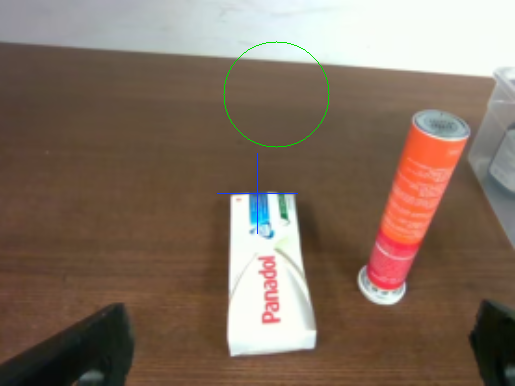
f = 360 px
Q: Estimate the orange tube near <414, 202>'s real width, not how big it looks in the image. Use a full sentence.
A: The orange tube near <414, 202> measures 0.026 m across.
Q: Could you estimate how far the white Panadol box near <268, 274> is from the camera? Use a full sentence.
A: The camera's distance to the white Panadol box near <268, 274> comes out to 0.227 m.
